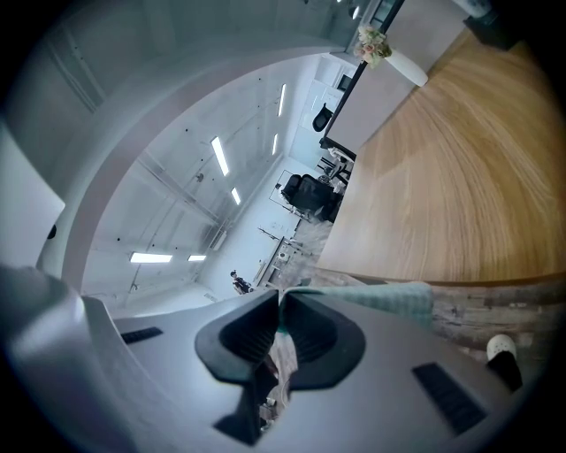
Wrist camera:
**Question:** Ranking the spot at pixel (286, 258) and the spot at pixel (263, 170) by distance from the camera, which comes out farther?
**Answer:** the spot at pixel (263, 170)

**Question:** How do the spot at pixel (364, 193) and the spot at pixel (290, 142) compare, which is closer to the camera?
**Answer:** the spot at pixel (364, 193)

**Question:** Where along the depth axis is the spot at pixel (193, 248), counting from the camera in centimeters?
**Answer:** 440 cm

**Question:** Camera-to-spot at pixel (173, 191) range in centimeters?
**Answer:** 247 cm

